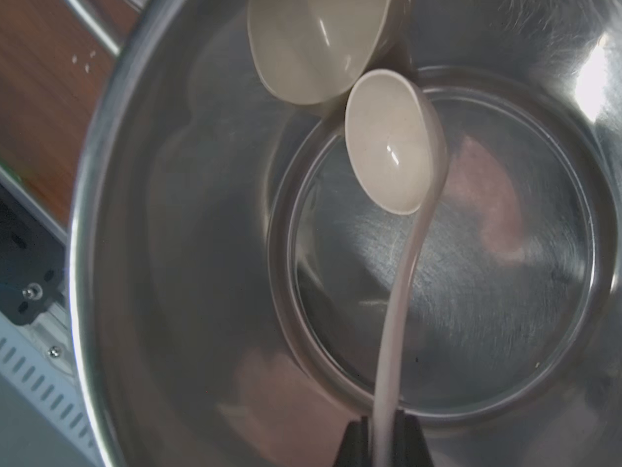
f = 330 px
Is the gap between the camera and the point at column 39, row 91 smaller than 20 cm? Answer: no
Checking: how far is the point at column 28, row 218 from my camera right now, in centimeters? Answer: 33.3 cm
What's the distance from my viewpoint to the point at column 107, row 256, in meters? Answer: 0.119 m
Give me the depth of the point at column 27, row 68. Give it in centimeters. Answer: 33.1 cm
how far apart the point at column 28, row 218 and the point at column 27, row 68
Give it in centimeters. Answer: 11.8 cm
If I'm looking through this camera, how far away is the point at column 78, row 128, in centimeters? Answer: 32.3 cm
